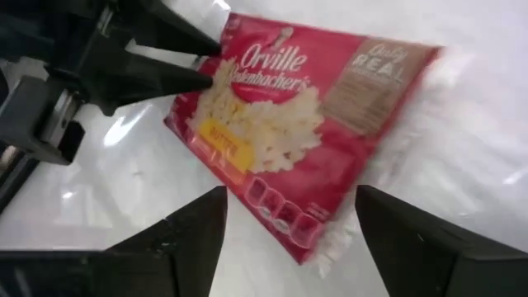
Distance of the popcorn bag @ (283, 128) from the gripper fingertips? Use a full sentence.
The distance from the fingertips to the popcorn bag @ (283, 128) is 0.042 m.
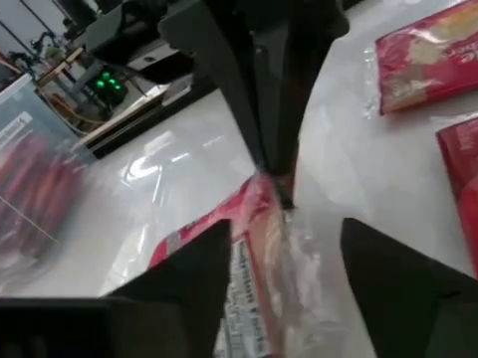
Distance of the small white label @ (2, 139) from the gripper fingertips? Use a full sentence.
The distance from the fingertips to the small white label @ (2, 139) is 0.385 m.
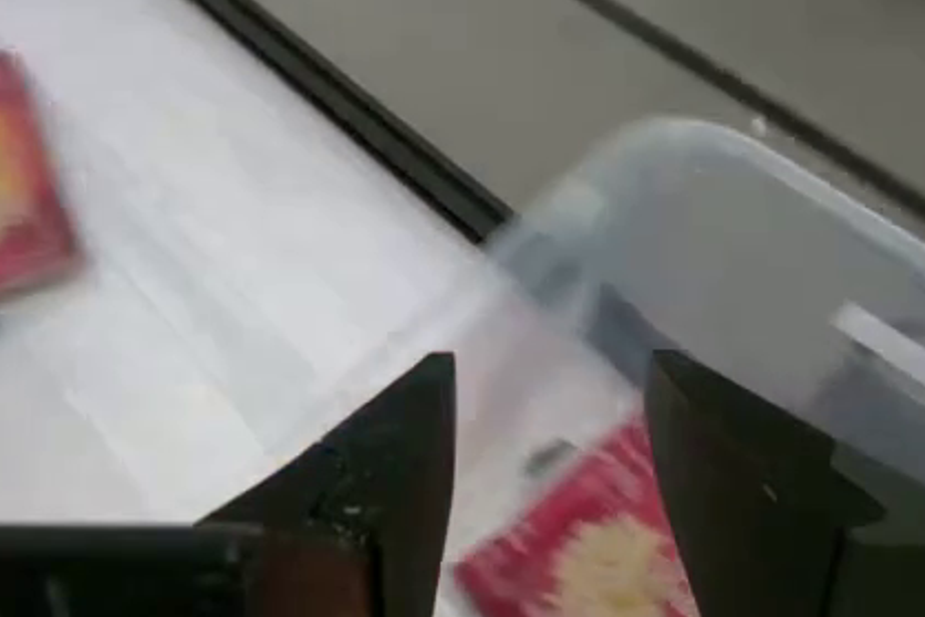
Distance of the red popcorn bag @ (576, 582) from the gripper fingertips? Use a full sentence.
The distance from the fingertips to the red popcorn bag @ (576, 582) is 0.170 m.
